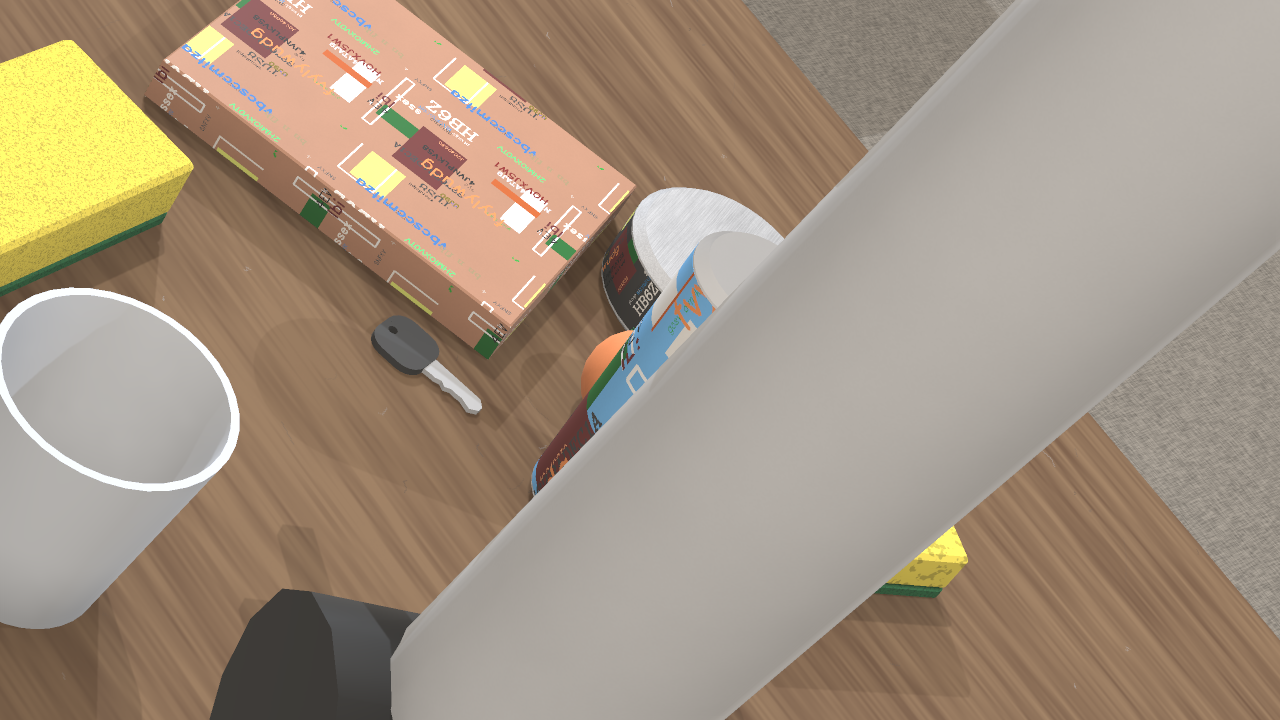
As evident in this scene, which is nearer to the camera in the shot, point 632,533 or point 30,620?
point 632,533

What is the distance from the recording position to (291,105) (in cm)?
121.7

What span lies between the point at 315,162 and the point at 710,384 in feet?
1.63

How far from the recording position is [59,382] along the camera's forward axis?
1.01 m

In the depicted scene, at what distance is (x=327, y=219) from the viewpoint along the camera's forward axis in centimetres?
120.4

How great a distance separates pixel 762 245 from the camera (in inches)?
43.71

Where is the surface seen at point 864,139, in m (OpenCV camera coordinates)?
(0.203, -0.199, 2.792)

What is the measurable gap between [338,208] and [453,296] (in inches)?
2.21

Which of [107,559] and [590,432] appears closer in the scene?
[107,559]

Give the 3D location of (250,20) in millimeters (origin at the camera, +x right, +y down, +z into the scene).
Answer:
(-156, -136, 1240)

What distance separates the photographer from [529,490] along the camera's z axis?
46.02 inches

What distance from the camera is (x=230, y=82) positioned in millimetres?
1208

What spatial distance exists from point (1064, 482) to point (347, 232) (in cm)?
34.5

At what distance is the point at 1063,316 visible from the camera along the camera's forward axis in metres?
0.66

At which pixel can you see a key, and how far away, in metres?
(419,357), 1.183 metres

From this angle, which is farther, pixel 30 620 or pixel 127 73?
pixel 127 73

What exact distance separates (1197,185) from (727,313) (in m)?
0.14

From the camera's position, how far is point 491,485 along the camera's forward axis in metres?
1.16
